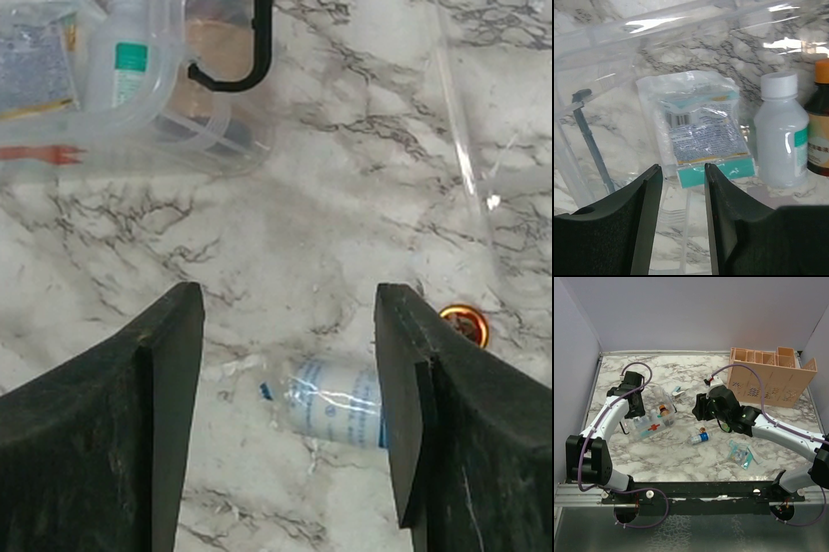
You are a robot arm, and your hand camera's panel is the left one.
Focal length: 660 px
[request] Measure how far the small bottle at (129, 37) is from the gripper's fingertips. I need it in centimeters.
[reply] 22.6
